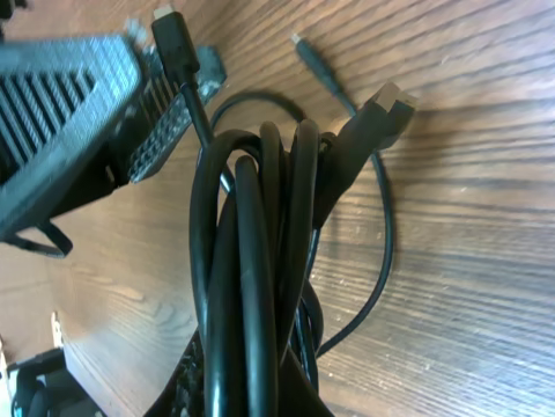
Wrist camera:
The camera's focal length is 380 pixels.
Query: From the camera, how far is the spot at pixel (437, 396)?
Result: approx. 19.2 cm
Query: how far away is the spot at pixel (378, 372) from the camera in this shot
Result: approx. 21.5 cm
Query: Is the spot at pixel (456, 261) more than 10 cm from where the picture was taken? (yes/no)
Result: yes
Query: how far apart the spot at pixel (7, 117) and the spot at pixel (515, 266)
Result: approx. 19.6 cm
